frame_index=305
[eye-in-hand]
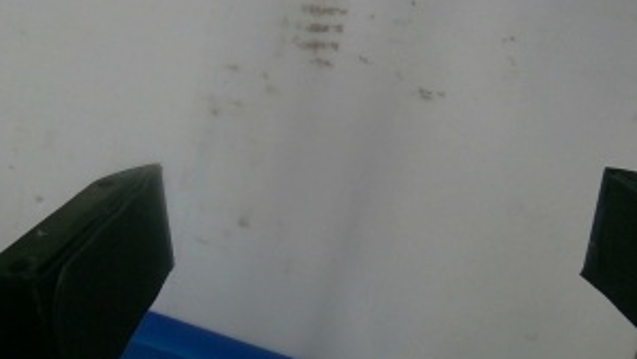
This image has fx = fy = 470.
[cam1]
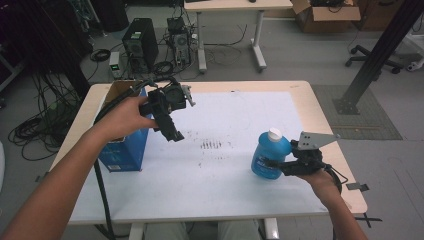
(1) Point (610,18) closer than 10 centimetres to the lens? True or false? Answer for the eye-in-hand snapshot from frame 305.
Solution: false
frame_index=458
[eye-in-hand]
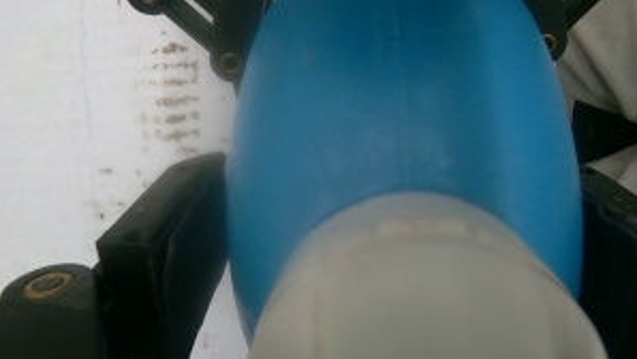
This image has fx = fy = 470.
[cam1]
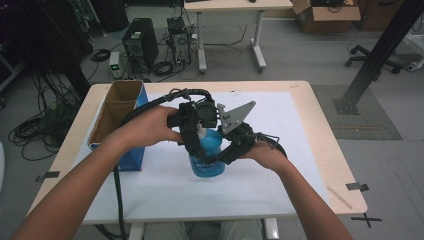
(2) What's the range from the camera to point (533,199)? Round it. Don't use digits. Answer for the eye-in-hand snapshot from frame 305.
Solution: twenty-eight centimetres
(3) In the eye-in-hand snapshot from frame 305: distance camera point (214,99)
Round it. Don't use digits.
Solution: thirty-one centimetres
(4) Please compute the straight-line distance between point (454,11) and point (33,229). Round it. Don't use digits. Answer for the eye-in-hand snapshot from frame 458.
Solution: thirty-five centimetres
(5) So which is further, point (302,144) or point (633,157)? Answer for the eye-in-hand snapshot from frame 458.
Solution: point (633,157)
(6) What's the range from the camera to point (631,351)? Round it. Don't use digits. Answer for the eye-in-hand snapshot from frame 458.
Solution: seven centimetres
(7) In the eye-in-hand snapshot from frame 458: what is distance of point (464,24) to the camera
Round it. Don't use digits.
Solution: six centimetres
